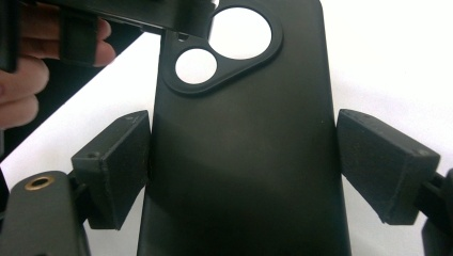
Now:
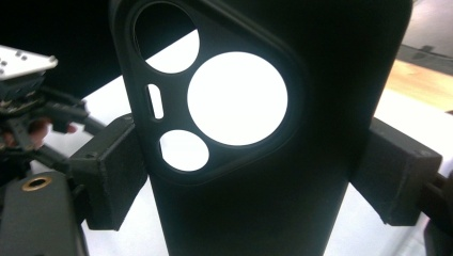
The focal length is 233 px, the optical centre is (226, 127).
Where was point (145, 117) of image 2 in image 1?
moved
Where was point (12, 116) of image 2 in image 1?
out of view
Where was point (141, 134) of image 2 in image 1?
moved
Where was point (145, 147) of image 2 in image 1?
moved
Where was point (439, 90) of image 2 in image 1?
out of view
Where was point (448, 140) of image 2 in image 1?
out of view
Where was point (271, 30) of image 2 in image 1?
out of view
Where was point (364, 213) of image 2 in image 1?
out of view
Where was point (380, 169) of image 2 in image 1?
on the gripper
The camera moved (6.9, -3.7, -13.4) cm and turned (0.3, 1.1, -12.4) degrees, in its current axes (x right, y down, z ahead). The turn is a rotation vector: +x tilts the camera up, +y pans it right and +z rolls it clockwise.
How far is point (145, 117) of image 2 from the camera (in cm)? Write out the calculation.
Match in image 1: it moved, so can't triangulate
Estimated depth ≈ 7.8 cm
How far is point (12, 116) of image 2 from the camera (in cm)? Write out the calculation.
Match in image 1: out of view, so can't triangulate
Estimated depth ≈ 25.6 cm
